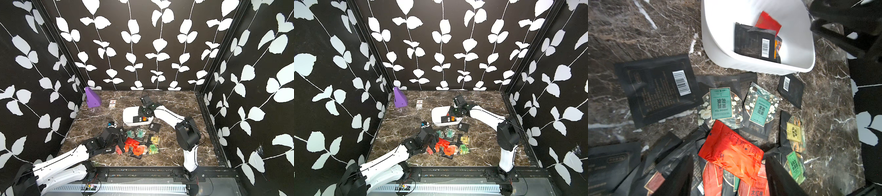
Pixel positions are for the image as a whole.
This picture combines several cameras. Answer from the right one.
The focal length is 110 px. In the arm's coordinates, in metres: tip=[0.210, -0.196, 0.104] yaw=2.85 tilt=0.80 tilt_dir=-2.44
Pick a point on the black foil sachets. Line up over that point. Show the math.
Black foil sachets: at (600, 170)
Where the gripper would land: (704, 143)
Error right in the picture ≈ -0.107 m
Error up in the picture ≈ -0.015 m
Picture right, in the arm's axes = (cos(yaw), sin(yaw)) = (cos(2.85), sin(2.85)) = (-0.958, 0.287)
Picture up, in the arm's axes = (-sin(yaw), cos(yaw)) = (-0.287, -0.958)
Move = error right × picture right + error up × picture up = -0.107 × (-0.958, 0.287) + (-0.015) × (-0.287, -0.958) = (0.107, -0.016) m
Target = tip + move = (0.210, -0.196) + (0.107, -0.016) = (0.317, -0.212) m
Length of the move = √(0.107² + (-0.016)²) = 0.108 m
Lined up already (within 0.02 m)? 0.108 ≥ 0.02, so no
